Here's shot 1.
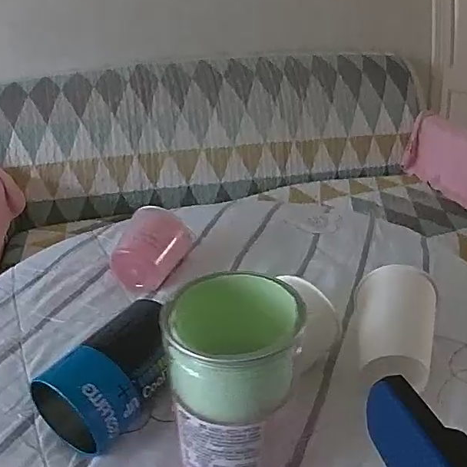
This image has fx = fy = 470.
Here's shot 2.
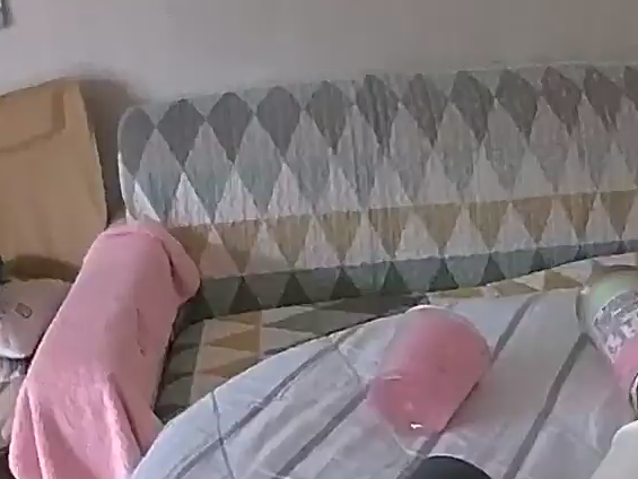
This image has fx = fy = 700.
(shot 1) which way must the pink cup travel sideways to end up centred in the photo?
Right.

